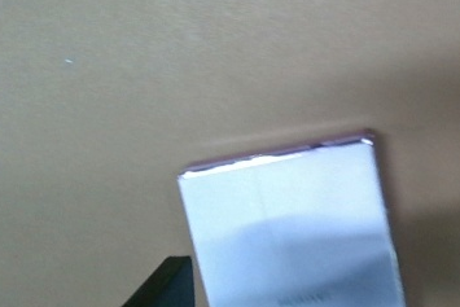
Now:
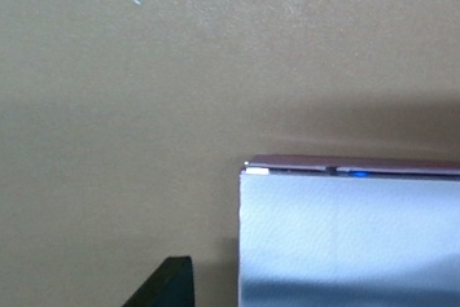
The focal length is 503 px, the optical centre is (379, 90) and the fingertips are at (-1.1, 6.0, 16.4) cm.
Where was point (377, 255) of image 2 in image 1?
[302, 220]
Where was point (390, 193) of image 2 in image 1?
[299, 167]
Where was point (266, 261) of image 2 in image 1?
[216, 245]
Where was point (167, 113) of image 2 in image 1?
[116, 145]
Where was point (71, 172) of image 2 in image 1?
[51, 211]
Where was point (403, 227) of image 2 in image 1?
[317, 192]
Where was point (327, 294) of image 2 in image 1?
[269, 259]
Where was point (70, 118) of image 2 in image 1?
[39, 167]
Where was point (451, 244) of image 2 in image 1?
[359, 197]
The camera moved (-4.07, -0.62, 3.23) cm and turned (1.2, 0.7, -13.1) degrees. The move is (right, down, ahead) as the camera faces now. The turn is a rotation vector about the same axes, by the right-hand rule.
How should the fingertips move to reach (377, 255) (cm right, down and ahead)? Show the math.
In image 1: (302, 220)
Lens distortion: small
Corrected for the turn = (302, 220) rotated by (-1.2, -0.7, 13.1) degrees = (266, 210)
Parallax in x = 266 - 377 = -111 px
Pixels from centre = 266 - 379 = -113 px
Depth = (focal length * move right - pixels from centre * move ahead) / parallax = (503 * (-4.07) - (-113) * 3.23) / (-111) = (-2047.21 - (-364.99)) / (-111) = -1682.22 / (-111) = 15.2 cm
Right of the camera = (x - centre x) * depth / focal length = (377 - 379) * 15.2 / 503 = -0.1 cm
Down from the camera = (y - centre y) * depth / focal length = (255 - 90) * 15.2 / 503 = 5.0 cm
Offset = (right, down, depth) - fingertips = (-0.1, 5.0, 15.2) - (-1.1, 6.0, 16.4) = (1.0, -1.0, -1.2) cm
Would the fingertips close on that exact spot? maybe
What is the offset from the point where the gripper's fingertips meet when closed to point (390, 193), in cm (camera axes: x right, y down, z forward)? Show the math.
In image 1: (299, 167)
Lens distortion: small
Corrected for the turn = (299, 167) rotated by (-1.2, -0.7, 13.1) degrees = (276, 157)
Parallax in x = 276 - 390 = -114 px
Pixels from centre = 276 - 379 = -103 px
Depth = (focal length * move right - pixels from centre * move ahead) / parallax = (503 * (-4.07) - (-103) * 3.23) / (-114) = (-2047.21 - (-332.69)) / (-114) = -1714.52 / (-114) = 15.0 cm
Right of the camera = (x - centre x) * depth / focal length = (390 - 379) * 15.0 / 503 = 0.3 cm
Down from the camera = (y - centre y) * depth / focal length = (193 - 90) * 15.0 / 503 = 3.1 cm
Offset = (right, down, depth) - fingertips = (0.3, 3.1, 15.0) - (-1.1, 6.0, 16.4) = (1.4, -2.9, -1.4) cm
Would the fingertips close on that exact spot? no
